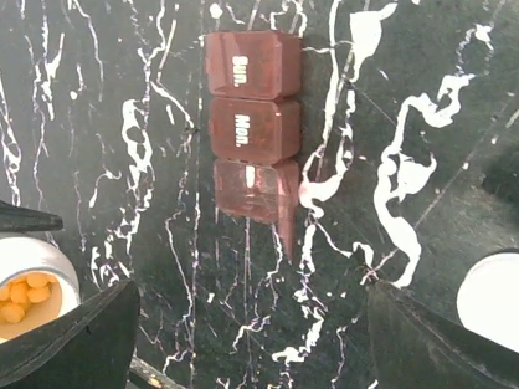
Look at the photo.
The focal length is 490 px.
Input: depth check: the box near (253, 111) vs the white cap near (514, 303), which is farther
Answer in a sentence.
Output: I'd go with the box.
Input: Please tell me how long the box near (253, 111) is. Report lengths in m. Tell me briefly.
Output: Maybe 0.043 m.
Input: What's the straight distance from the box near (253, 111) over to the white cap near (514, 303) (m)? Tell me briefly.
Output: 0.132 m or so.
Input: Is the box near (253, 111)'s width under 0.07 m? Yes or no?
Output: yes
